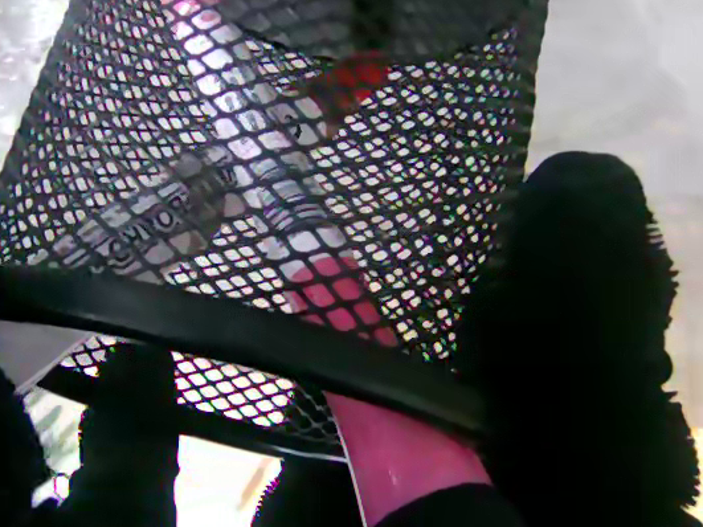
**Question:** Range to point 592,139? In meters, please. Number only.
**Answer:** 0.194

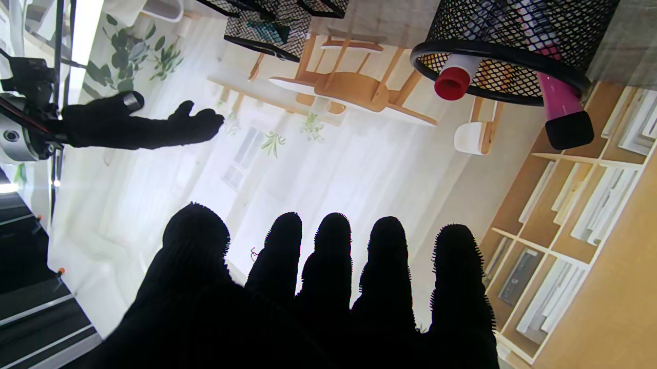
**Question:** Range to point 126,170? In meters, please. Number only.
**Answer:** 0.962

